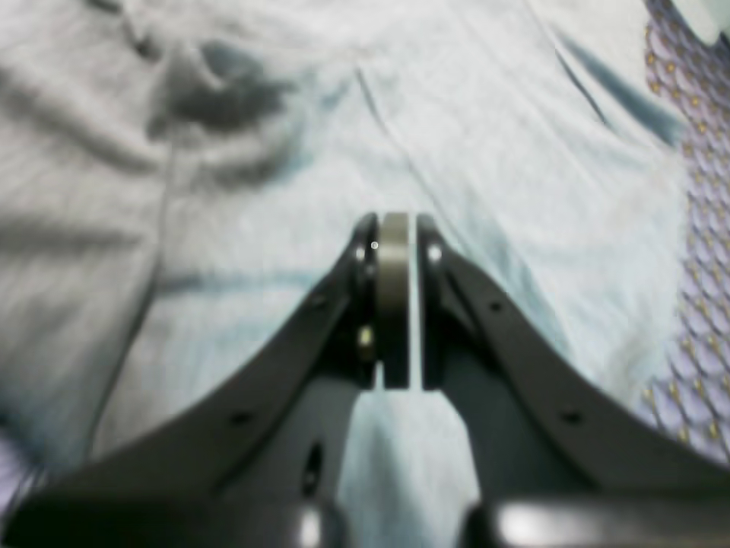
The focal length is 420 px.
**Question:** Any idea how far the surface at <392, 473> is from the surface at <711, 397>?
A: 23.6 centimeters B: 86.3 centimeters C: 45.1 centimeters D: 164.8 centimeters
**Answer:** A: 23.6 centimeters

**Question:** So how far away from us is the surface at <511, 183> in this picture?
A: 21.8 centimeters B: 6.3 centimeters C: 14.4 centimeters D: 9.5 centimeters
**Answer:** A: 21.8 centimeters

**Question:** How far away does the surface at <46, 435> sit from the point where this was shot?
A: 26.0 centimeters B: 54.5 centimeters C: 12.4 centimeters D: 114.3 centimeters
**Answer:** C: 12.4 centimeters

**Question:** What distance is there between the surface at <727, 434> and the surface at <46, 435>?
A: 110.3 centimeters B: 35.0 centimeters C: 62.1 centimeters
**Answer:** B: 35.0 centimeters

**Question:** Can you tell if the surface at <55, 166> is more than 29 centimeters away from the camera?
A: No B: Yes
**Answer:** A: No

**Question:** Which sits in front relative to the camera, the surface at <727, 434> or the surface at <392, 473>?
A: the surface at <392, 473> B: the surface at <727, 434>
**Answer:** A: the surface at <392, 473>

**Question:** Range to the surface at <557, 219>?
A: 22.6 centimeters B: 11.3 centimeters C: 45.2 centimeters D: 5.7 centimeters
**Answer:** A: 22.6 centimeters

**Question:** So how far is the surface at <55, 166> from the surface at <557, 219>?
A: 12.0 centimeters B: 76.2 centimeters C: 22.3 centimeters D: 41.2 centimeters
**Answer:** C: 22.3 centimeters

